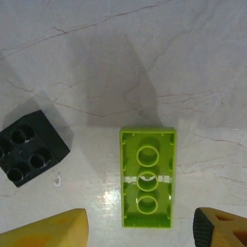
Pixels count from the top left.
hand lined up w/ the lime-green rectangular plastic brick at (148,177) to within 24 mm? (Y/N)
Y
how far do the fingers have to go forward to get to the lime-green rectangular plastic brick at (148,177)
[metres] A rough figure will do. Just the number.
0.04
